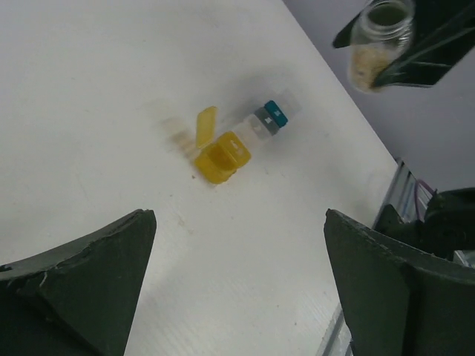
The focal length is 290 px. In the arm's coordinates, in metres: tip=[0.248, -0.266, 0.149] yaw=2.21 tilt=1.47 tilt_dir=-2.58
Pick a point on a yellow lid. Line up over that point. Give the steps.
Yellow lid: at (206, 118)
Spot straight below the gripper: (146, 270)
Gap right in the image ≈ 0.017 m
Gap up in the image ≈ 0.140 m
Image right, in the arm's axes = (cos(yaw), sin(yaw)) = (cos(2.21), sin(2.21)) = (-0.597, 0.803)
Image up, in the arm's axes = (-sin(yaw), cos(yaw)) = (-0.803, -0.597)
Move = gap right × image right + gap up × image up = 0.017 × (-0.597, 0.803) + 0.140 × (-0.803, -0.597) = (-0.123, -0.070) m
Goal = tip + move = (0.248, -0.266) + (-0.123, -0.070) = (0.125, -0.336) m
Length of the move = √((-0.123)² + (-0.070)²) = 0.142 m
Already lined up (within 0.02 m)? 0.142 ≥ 0.02, so no
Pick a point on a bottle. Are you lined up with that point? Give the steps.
Bottle: at (383, 29)
Spot straight below the gripper: (146, 270)
Gap right in the image ≈ 0.089 m
Gap up in the image ≈ 0.160 m
Image right, in the arm's axes = (cos(yaw), sin(yaw)) = (cos(2.21), sin(2.21)) = (-0.597, 0.803)
Image up, in the arm's axes = (-sin(yaw), cos(yaw)) = (-0.803, -0.597)
Move = gap right × image right + gap up × image up = 0.089 × (-0.597, 0.803) + 0.160 × (-0.803, -0.597) = (-0.182, -0.024) m
Goal = tip + move = (0.248, -0.266) + (-0.182, -0.024) = (0.066, -0.290) m
Length of the move = √((-0.182)² + (-0.024)²) = 0.184 m
Lined up (within 0.02 m)? 0.184 ≥ 0.02, so no
